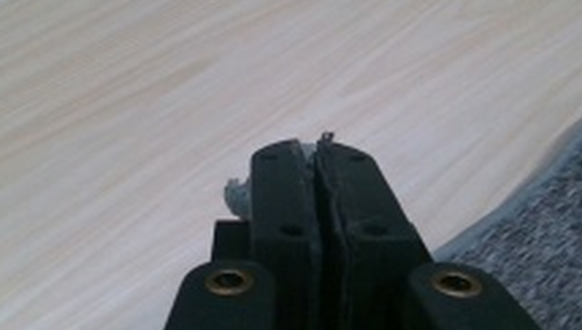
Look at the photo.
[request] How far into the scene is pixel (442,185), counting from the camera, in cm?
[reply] Around 23.8 centimeters.
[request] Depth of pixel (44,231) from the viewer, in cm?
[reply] It's roughly 23.5 centimeters from the lens.
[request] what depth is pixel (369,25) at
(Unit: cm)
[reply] Looks like 28.6 centimeters.
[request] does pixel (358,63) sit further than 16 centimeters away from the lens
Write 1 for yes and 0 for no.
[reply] 1
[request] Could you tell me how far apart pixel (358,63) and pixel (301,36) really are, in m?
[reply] Just about 0.032 meters.
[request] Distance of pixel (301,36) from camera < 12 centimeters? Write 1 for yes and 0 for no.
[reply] 0
